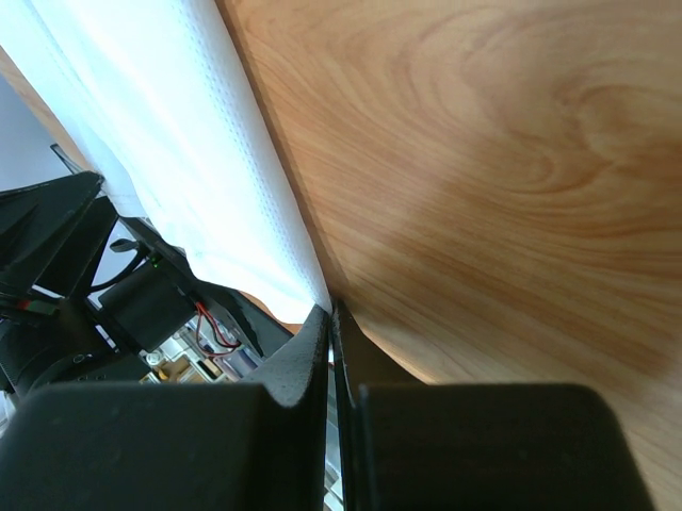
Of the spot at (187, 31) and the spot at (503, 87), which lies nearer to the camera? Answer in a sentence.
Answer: The spot at (503, 87) is closer to the camera.
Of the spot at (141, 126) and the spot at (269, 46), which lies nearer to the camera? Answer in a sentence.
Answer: The spot at (269, 46) is closer to the camera.
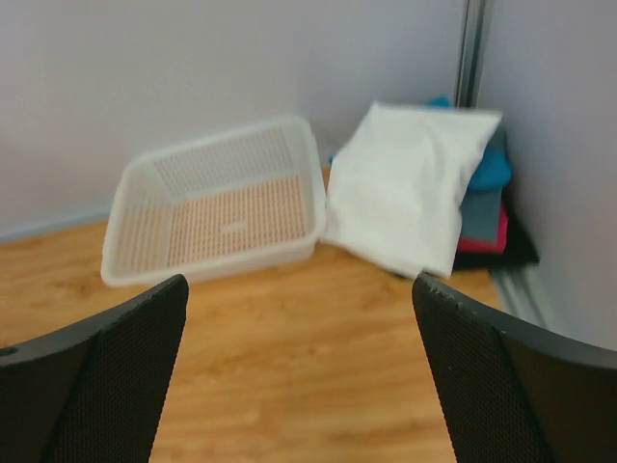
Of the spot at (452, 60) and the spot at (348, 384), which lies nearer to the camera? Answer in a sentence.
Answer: The spot at (348, 384) is closer to the camera.
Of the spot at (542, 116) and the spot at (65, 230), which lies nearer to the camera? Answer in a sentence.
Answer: The spot at (542, 116) is closer to the camera.
